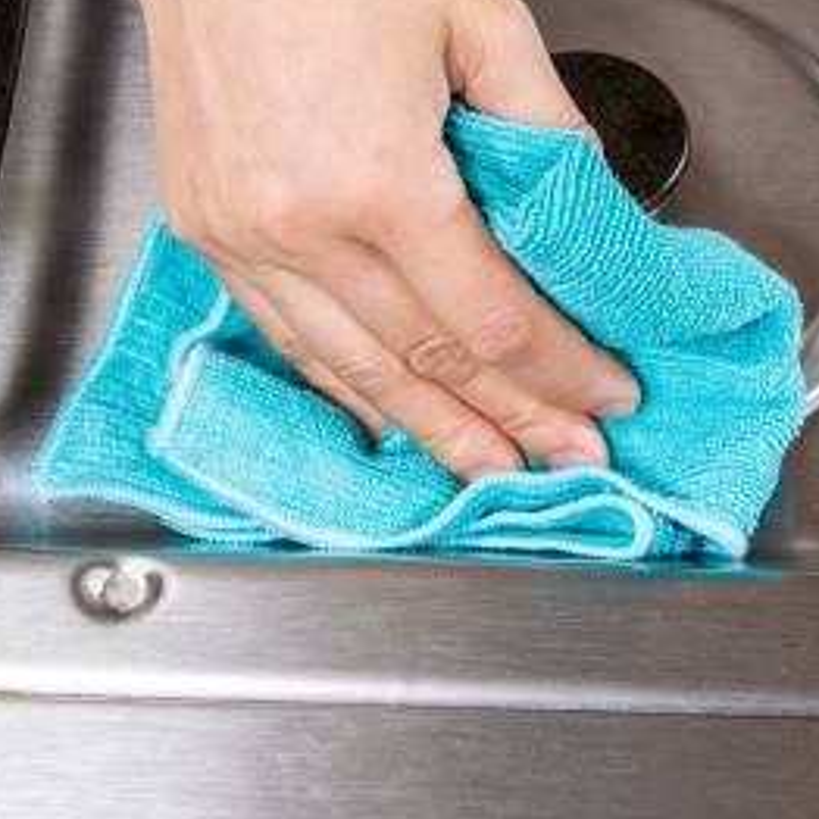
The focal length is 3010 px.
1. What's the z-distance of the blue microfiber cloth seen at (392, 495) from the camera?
28.6 inches.
